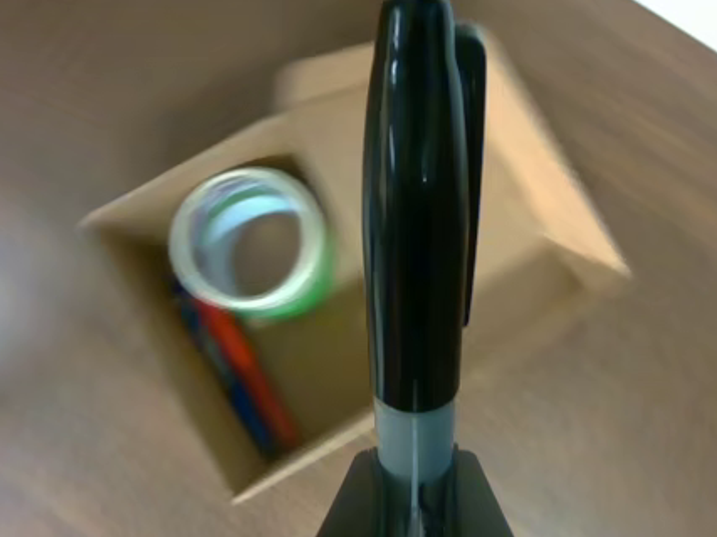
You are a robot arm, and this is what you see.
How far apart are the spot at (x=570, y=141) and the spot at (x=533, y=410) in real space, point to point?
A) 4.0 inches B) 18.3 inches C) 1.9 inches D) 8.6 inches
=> D)
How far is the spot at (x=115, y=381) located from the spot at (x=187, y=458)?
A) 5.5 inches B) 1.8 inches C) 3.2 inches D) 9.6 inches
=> C)
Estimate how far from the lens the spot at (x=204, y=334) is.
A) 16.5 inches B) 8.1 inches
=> A)
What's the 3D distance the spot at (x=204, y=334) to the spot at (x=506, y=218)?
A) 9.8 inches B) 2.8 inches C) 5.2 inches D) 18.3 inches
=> A)
